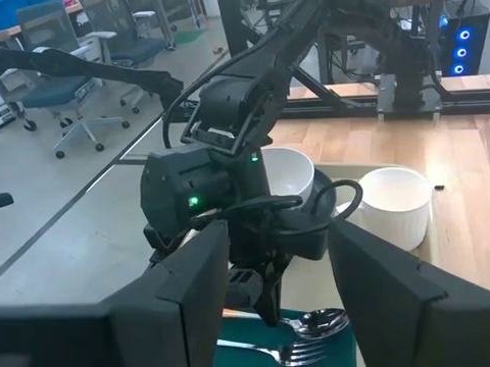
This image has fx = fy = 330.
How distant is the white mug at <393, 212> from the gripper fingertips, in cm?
About 32.2 centimeters.
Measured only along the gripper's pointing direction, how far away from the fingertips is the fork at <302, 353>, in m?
Roughly 0.170 meters ahead of the tips.
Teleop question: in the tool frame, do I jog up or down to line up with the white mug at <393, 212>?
Move the gripper down.
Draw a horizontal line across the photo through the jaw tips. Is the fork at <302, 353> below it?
Yes.
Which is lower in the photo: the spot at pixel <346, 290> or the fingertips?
In the photo, the spot at pixel <346, 290> appears lower than the fingertips.
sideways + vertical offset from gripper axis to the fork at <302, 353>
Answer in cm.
Shift 4.8 centimeters right and 24.3 centimeters down.
